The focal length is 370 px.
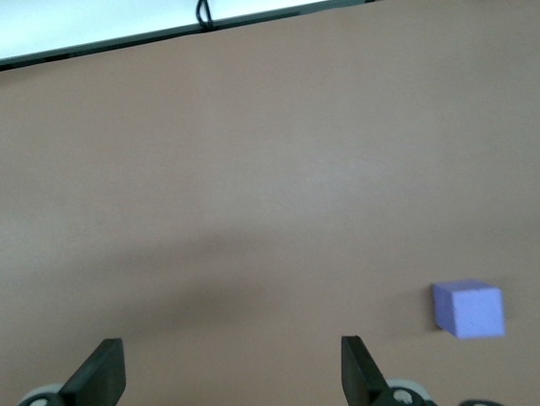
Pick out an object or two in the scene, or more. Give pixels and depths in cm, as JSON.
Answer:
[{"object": "lone purple cube", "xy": [468, 309], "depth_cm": 45.8}]

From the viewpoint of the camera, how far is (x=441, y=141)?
52.5 centimetres

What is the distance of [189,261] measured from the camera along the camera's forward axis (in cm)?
51.8

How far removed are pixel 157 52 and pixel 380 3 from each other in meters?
0.323

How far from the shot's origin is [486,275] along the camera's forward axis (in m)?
0.521

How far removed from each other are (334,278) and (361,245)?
0.193ft

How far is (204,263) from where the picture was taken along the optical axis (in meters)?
0.518

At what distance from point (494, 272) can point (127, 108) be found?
1.863ft

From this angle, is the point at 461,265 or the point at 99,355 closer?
the point at 99,355

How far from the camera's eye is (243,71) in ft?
1.718

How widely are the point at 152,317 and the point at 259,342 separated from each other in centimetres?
15.5

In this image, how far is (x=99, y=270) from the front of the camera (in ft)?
1.692

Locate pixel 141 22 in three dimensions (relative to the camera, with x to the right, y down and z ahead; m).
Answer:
(-0.184, -0.259, 0.524)

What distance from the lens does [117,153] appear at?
520 millimetres

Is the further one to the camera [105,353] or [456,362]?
[456,362]

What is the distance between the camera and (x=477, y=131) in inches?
20.69

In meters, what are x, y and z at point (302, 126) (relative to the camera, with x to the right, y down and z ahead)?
(0.046, -0.108, 0.524)
